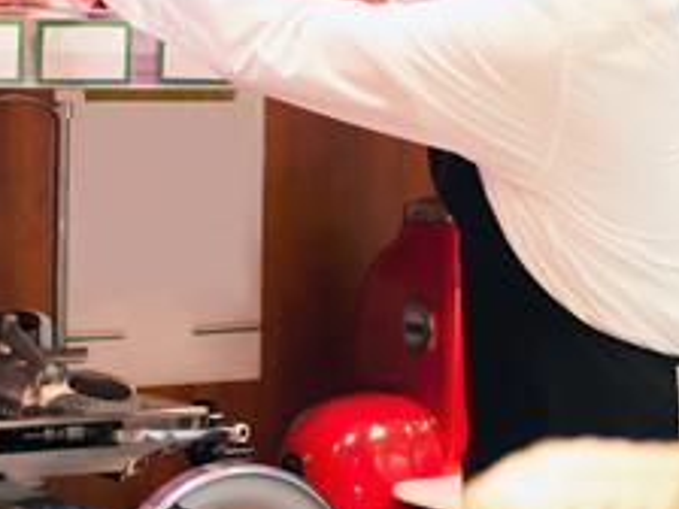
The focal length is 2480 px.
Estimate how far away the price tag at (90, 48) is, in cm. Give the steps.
Edges: (36, 52), (131, 52)
Real span ≈ 13.3 cm
Span in the image = 131 − 36 = 95 px
Distance = focal length × real span ÷ span in the image = 2480 × 13.3 ÷ 95 = 347.2 cm
